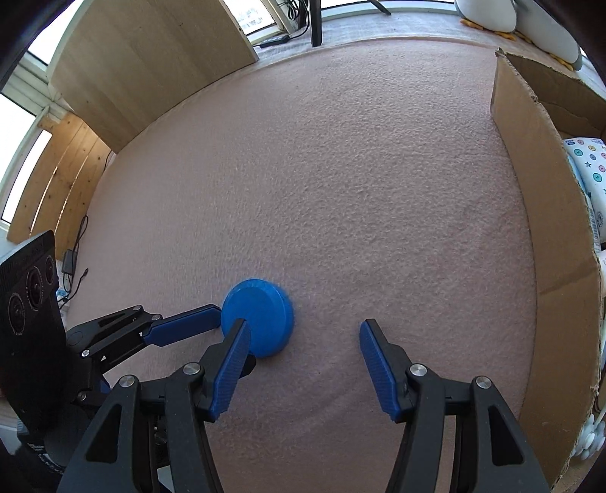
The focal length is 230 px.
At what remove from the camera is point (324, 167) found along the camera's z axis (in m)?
0.162

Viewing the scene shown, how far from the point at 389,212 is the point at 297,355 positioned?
10.4cm

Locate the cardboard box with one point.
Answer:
[542, 212]

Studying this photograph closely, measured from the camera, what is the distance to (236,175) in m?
0.199

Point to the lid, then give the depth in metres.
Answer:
(258, 317), 0.136 metres

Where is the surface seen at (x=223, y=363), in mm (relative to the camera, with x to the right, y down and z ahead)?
(-30, 37, 78)

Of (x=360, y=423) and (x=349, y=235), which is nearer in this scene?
(x=360, y=423)

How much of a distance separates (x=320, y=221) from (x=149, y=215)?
9.38 inches

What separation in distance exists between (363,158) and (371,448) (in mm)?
189

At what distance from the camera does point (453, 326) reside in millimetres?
104

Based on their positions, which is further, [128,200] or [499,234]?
[128,200]

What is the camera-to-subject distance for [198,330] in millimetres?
145

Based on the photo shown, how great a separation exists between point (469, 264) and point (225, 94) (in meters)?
0.373

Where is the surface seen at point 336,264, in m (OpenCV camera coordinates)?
(0.019, 0.001, 0.140)

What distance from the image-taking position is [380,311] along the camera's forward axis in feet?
0.402

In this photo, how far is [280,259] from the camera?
0.511 ft

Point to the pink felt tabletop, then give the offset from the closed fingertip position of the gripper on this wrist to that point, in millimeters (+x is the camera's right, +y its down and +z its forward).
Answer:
(360, 190), offset (36, -85, 17)

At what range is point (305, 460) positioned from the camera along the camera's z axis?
0.111 metres

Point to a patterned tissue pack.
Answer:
[585,159]

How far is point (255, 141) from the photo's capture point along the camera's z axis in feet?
0.664

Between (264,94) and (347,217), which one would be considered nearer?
(347,217)
